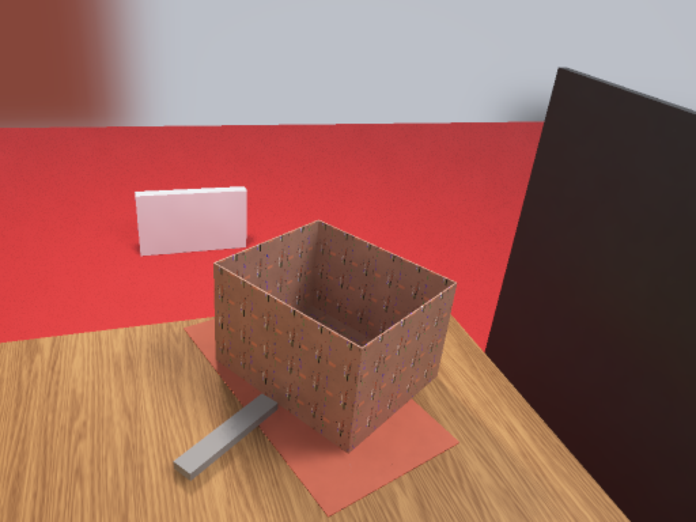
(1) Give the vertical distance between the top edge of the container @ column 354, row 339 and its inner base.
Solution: Roughly 19.3cm
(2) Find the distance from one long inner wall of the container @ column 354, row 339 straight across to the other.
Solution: Roughly 24.5cm
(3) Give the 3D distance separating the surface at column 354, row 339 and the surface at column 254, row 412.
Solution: Roughly 27.3cm
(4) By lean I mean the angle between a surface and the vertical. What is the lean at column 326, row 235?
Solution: Roughly 0°
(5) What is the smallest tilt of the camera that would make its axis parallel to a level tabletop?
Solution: Roughly 29°
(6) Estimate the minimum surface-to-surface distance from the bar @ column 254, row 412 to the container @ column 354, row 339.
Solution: Roughly 0.9cm
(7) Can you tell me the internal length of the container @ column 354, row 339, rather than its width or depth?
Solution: Roughly 29.9cm
